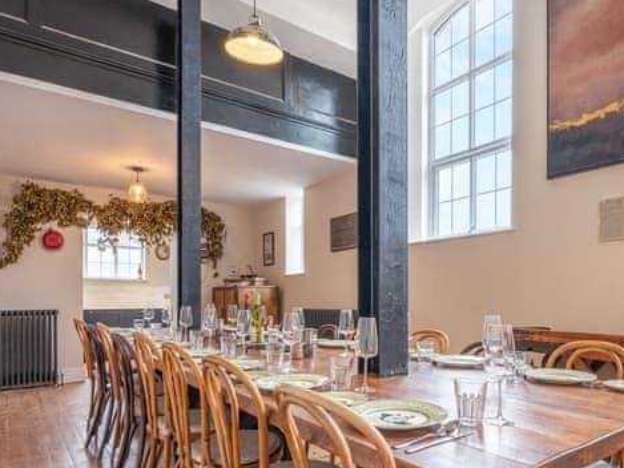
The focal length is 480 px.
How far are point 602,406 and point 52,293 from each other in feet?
21.6

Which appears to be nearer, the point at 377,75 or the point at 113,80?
the point at 377,75

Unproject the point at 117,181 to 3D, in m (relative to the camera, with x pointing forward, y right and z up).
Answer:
(6.51, -2.35, 0.60)

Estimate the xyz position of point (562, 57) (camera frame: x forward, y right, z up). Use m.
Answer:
(3.29, 1.77, 1.22)

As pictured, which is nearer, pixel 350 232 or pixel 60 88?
pixel 60 88

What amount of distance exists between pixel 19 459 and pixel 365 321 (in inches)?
114

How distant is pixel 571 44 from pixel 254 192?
4.55 m

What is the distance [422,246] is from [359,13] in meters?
2.59

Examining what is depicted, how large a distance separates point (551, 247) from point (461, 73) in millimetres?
2044

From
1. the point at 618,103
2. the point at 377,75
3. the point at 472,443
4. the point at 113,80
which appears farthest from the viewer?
the point at 113,80

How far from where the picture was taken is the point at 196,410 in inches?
97.3

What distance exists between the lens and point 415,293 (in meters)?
4.40

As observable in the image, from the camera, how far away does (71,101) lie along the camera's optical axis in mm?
4067

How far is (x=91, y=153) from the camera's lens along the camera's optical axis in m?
5.37

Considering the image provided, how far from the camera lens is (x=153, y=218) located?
22.5ft

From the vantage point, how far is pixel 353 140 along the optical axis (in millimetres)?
5437

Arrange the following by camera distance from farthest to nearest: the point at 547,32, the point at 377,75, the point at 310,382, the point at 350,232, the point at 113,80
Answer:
the point at 350,232 > the point at 113,80 > the point at 547,32 > the point at 377,75 > the point at 310,382

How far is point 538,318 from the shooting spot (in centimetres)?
324

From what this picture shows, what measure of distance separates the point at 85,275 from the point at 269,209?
2724 mm

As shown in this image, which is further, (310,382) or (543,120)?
(543,120)

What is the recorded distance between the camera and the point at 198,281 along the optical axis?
4.12 metres

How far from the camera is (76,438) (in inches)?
148

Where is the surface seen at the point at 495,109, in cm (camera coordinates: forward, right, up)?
(409, 161, 106)
